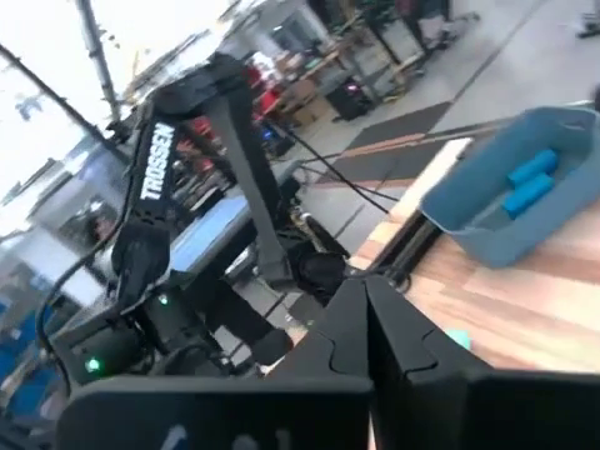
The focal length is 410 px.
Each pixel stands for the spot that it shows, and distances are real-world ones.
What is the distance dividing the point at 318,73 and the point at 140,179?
455.4 cm

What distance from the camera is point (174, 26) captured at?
12.210ft

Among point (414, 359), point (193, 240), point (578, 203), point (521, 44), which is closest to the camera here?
point (414, 359)

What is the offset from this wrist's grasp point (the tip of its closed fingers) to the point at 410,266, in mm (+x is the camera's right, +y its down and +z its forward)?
(148, 42, 486)

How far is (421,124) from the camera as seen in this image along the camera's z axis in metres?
3.678

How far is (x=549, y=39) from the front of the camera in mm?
3160

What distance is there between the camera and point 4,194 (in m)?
3.511

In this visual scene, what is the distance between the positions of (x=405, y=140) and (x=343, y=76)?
1436 millimetres

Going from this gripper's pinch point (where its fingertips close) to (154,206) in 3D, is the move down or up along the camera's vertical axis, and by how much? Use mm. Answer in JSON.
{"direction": "up", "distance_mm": 40}

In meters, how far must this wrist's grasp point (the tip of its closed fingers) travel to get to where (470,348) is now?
0.368

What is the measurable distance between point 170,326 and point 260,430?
421 millimetres

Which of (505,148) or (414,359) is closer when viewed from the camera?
(414,359)

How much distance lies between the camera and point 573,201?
0.431 m

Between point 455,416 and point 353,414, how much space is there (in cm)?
1.7

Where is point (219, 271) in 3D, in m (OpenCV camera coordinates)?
(-0.189, 0.111, 0.971)

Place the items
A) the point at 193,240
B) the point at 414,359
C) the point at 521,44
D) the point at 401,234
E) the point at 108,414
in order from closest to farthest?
1. the point at 108,414
2. the point at 414,359
3. the point at 401,234
4. the point at 193,240
5. the point at 521,44

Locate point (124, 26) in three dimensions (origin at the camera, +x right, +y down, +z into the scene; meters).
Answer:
(-1.518, -1.716, 3.600)

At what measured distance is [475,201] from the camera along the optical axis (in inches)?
21.77

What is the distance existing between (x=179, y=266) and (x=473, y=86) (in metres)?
3.413

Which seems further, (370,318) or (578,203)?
(578,203)

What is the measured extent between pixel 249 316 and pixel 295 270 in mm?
510

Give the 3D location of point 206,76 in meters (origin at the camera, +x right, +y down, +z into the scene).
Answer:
(-0.112, -0.180, 0.501)

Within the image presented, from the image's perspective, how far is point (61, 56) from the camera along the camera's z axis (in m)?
3.171

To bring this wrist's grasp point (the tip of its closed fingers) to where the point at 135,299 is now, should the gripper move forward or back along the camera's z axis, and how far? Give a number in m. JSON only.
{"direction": "forward", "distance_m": 0.309}

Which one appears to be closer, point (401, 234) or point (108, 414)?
point (108, 414)

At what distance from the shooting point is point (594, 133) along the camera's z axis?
0.410 meters

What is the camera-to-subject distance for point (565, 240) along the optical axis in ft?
1.409
